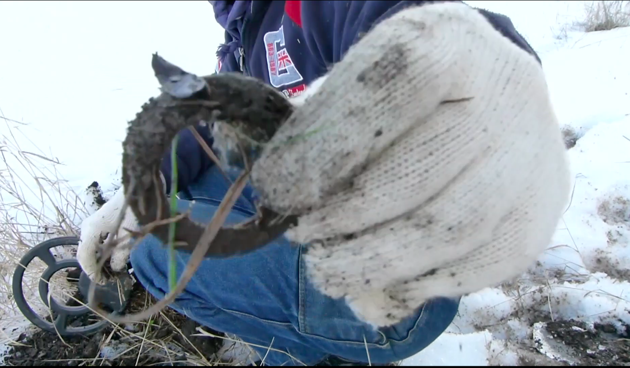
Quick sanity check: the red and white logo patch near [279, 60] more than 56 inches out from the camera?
No.

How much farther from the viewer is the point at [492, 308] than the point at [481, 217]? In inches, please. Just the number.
16.4

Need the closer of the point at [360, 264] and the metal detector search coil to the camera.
point at [360, 264]

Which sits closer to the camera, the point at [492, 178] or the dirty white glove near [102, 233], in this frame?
point at [492, 178]

